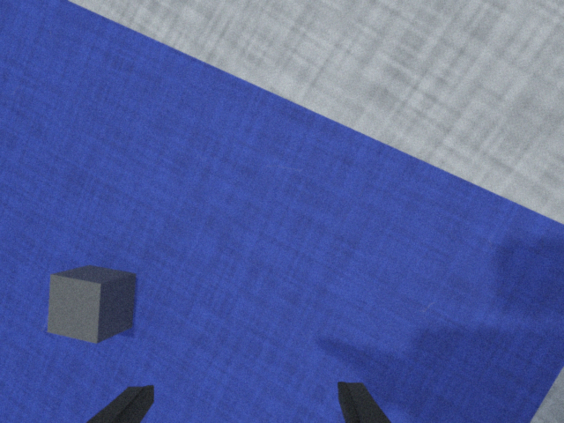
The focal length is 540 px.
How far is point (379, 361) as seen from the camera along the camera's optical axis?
10.22 inches

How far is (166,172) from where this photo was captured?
289mm

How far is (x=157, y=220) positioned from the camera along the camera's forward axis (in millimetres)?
293

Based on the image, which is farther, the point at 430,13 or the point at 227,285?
the point at 227,285

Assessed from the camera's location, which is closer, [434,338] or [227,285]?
[434,338]

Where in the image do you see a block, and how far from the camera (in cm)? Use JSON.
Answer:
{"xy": [91, 302], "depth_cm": 27.2}

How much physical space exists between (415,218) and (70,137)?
19.7 centimetres

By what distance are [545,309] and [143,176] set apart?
0.686 ft

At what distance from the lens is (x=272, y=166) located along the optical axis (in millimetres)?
270

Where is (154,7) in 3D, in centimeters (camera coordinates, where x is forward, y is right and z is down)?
(28.6, -6.8, -10.8)

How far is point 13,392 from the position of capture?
0.332 meters

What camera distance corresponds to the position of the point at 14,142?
32.0 centimetres

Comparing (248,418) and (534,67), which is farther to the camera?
(248,418)

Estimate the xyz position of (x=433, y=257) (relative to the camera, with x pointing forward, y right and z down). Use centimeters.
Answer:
(24.9, 7.0, 2.1)

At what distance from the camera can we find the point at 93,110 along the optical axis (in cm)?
30.1

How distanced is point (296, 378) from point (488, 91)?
0.542 ft

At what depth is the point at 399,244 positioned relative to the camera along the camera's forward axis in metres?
0.253

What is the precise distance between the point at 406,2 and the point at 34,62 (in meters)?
0.211
